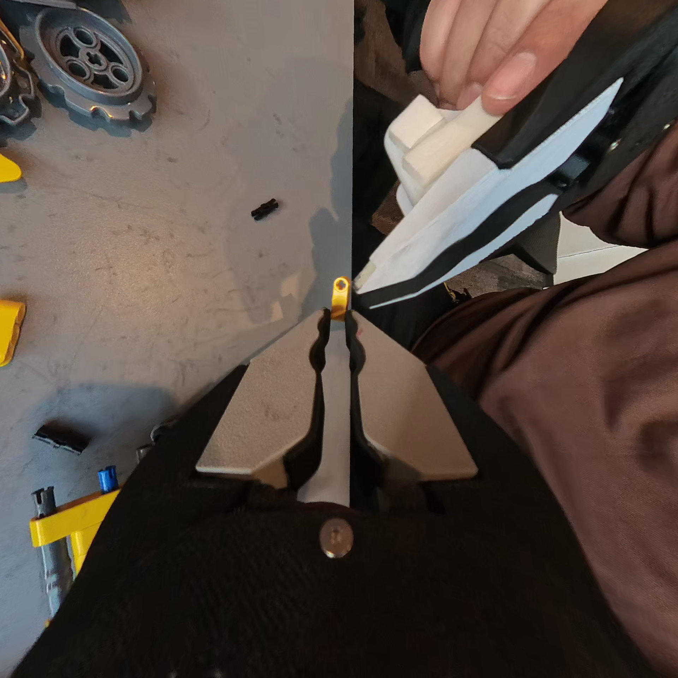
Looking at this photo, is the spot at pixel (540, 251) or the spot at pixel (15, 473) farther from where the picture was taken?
The spot at pixel (540, 251).
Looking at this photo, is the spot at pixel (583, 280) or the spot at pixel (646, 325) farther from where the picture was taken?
The spot at pixel (583, 280).
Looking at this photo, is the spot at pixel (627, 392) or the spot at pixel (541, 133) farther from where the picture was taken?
The spot at pixel (627, 392).
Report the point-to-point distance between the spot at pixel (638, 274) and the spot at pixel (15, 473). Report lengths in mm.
415 mm.
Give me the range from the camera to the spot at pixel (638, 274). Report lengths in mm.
246 mm.
